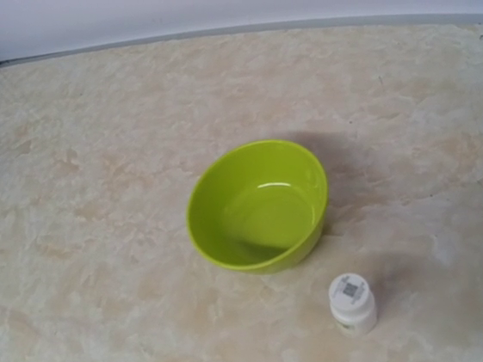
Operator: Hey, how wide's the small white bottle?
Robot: Approximately 0.028 m.
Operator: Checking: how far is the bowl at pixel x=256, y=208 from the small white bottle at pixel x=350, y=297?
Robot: Approximately 0.133 m.
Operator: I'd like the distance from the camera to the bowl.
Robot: Approximately 0.371 m.
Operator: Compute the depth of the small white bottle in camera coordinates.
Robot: Approximately 0.267 m.
